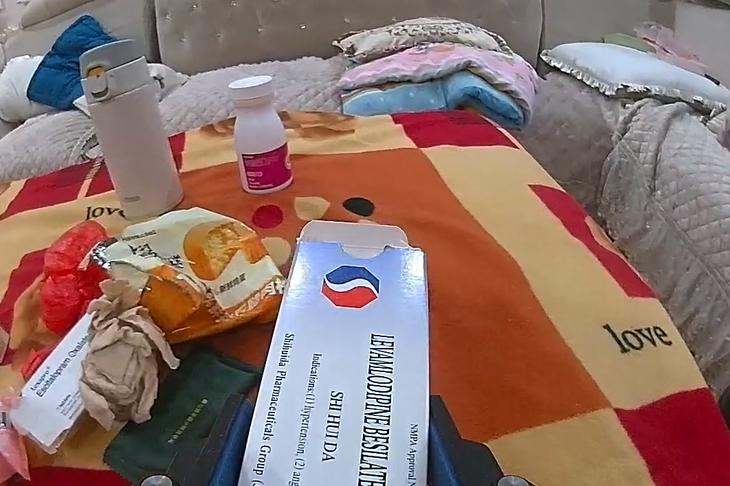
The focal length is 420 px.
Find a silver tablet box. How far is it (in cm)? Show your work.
Location: (347, 400)
Opposite edges: (254, 404), (429, 415)
Size in the image = sqrt((429 - 254)**2 + (415 - 404)**2) = 175 px
True size ~ 4.5 cm
Distance from the camera = focal length * true size / size in the image = 420 * 4.5 / 175 = 10.8 cm
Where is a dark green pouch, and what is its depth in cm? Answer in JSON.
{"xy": [182, 421], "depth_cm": 20.6}
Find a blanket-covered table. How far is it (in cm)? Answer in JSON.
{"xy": [512, 297], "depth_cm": 25.8}
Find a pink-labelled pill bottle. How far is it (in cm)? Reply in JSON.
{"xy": [261, 139], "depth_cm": 35.5}
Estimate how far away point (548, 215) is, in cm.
33.1
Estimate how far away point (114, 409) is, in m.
0.19
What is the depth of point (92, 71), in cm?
27.0
